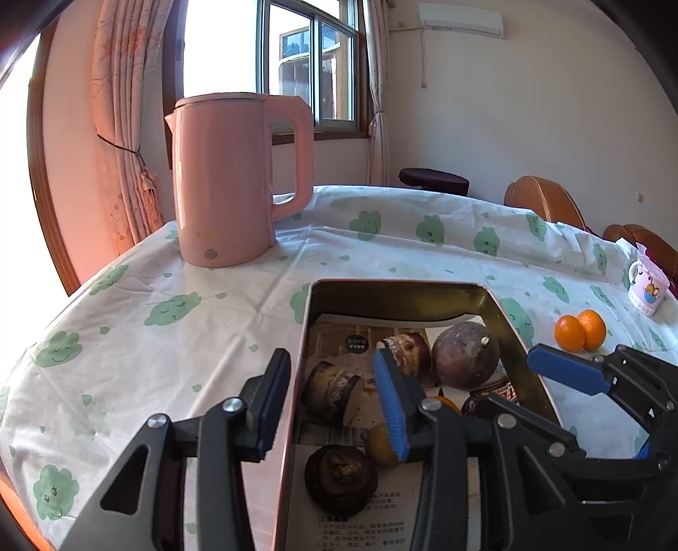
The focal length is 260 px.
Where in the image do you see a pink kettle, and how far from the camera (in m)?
(237, 178), 0.266 m

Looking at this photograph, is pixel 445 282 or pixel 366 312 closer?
pixel 445 282

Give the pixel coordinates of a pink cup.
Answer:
(647, 287)

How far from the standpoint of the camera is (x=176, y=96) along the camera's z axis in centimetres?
64.1

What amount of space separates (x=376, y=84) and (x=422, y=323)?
2281 millimetres

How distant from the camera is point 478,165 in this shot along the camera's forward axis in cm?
191.0

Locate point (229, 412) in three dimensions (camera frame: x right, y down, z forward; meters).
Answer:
(-0.033, 0.040, 0.073)

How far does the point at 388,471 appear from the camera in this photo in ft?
0.390

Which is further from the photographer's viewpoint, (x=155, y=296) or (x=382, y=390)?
(x=155, y=296)

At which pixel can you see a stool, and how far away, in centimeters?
(434, 181), 174.8 centimeters

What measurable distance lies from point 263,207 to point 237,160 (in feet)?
0.235

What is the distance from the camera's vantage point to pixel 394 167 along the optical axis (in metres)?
2.296

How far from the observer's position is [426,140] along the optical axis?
6.655 feet

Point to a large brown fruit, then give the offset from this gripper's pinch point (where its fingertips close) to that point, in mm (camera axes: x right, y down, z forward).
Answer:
[465, 360], offset (83, 9, 11)

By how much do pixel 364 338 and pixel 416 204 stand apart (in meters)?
0.252

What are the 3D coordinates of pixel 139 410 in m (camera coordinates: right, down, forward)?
(-0.143, 0.089, 0.137)

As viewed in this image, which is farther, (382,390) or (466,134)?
(466,134)

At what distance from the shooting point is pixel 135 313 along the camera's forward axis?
22.1cm

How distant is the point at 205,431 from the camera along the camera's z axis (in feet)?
0.208

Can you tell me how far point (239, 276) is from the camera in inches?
11.32

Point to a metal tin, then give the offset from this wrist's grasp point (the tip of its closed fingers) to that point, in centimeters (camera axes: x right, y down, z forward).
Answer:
(398, 292), offset (5.4, -3.3, 7.4)

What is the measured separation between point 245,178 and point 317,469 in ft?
0.954
